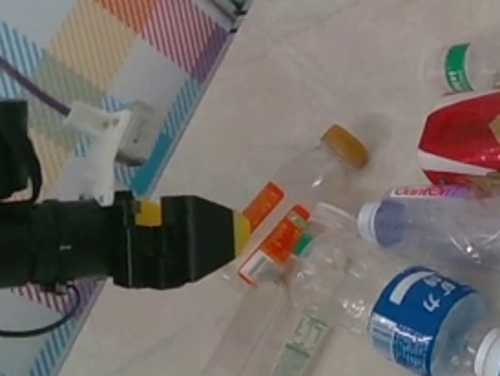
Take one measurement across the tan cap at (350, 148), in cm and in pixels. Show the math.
True size: about 4.3 cm
Opposite edges: (327, 130), (367, 161)
Apparent size = sqrt((367 - 327)^2 + (161 - 130)^2) = 51 px
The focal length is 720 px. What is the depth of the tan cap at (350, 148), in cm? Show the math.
Distance from the camera = focal length * true size / apparent size = 720 * 4.3 / 51 = 60.7 cm
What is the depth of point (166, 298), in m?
0.713
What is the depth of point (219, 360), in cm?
60.7
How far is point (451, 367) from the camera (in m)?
0.435
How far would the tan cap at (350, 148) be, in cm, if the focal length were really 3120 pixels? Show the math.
Distance from the camera = focal length * true size / apparent size = 3120 * 4.3 / 51 = 263.1 cm
